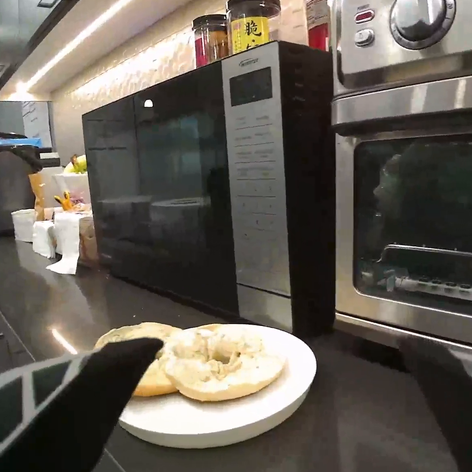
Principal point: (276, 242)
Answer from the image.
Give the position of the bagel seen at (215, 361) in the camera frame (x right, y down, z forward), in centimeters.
(-5.3, 10.4, 33.0)
